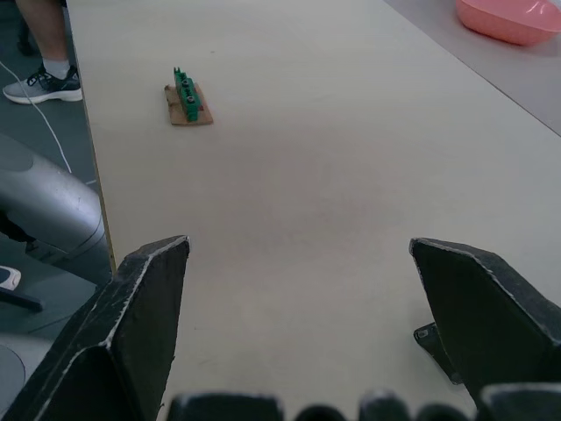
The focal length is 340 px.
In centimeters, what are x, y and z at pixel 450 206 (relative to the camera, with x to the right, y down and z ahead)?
(11.2, -0.4, 24.1)

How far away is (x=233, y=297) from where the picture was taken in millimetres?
177

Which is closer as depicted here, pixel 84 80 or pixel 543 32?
pixel 84 80

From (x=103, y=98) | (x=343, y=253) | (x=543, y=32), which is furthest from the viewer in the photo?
(x=543, y=32)

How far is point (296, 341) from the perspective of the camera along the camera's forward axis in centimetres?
16.7

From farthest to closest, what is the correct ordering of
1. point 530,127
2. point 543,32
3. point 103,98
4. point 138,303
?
point 543,32, point 530,127, point 103,98, point 138,303

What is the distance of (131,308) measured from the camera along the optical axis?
0.06m

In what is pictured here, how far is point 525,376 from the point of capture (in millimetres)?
62

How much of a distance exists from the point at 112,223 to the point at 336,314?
0.14 meters

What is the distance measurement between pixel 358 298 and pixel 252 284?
0.06 metres

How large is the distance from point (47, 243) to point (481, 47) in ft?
1.86

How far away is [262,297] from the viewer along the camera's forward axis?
180 millimetres

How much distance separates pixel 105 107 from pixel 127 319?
0.794ft

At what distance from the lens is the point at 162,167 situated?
227mm

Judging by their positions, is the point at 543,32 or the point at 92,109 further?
the point at 543,32

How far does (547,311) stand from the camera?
62 mm

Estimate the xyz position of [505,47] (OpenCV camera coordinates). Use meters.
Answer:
(0.277, -0.212, 0.440)

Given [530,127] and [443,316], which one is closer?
[443,316]

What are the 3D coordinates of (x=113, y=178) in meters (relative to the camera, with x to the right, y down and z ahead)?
(-0.111, -0.021, 0.215)

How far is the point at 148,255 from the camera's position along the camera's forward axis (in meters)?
0.08

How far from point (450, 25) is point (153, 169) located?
444 millimetres

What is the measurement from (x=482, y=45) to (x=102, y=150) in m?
0.46

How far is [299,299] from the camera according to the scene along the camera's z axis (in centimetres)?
18.2
